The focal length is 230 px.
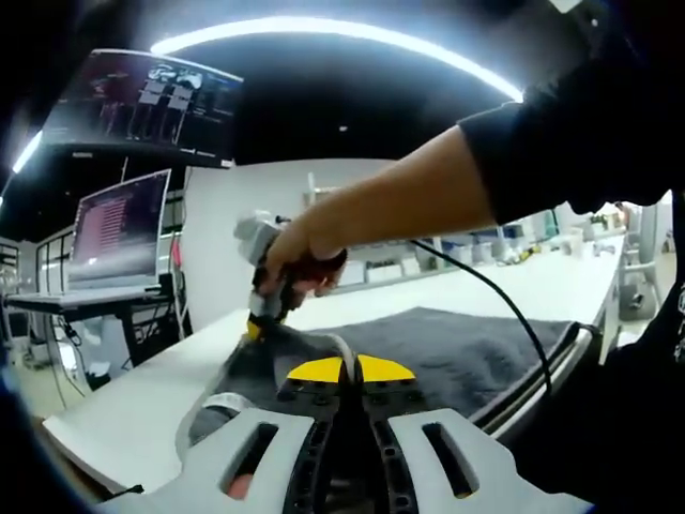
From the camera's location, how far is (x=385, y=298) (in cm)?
81.5

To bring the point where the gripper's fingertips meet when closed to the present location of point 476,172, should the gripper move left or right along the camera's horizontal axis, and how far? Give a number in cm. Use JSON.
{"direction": "right", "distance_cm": 9.8}

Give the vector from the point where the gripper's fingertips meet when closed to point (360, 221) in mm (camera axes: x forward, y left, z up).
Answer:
(83, -15, 83)

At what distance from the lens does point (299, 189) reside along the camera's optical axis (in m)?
3.026

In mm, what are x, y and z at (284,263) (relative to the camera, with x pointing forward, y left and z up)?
(272, 76, -9)

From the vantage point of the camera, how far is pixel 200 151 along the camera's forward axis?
43.7 centimetres

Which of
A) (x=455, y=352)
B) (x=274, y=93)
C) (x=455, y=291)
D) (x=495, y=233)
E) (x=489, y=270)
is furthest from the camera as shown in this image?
(x=495, y=233)

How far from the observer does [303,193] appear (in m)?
3.034

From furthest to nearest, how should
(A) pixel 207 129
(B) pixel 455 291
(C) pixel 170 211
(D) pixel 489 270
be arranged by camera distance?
(C) pixel 170 211
(D) pixel 489 270
(B) pixel 455 291
(A) pixel 207 129

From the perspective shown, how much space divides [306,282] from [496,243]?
4.052 meters

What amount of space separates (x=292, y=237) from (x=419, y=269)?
2.926 m

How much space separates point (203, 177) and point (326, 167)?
1815 millimetres

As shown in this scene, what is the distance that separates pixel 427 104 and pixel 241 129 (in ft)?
7.877

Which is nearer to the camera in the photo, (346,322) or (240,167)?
(346,322)

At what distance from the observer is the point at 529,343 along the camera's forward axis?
0.163m

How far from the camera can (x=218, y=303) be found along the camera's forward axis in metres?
2.483

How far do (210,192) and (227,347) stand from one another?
9.703 feet

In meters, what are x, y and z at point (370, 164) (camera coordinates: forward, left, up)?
(3.407, -0.392, 1.466)

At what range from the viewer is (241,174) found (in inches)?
110.15

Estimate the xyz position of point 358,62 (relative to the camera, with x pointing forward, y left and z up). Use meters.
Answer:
(1.694, -0.120, 1.978)

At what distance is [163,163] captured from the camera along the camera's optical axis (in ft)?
1.227

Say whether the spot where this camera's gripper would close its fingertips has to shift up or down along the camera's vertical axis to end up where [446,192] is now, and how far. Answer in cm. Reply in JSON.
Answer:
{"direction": "up", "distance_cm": 9.9}

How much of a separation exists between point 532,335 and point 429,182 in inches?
7.43

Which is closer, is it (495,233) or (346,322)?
(346,322)

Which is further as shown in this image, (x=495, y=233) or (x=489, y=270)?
(x=495, y=233)

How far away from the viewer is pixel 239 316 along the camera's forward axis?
0.818 meters

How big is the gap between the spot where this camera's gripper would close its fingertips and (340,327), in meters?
0.327
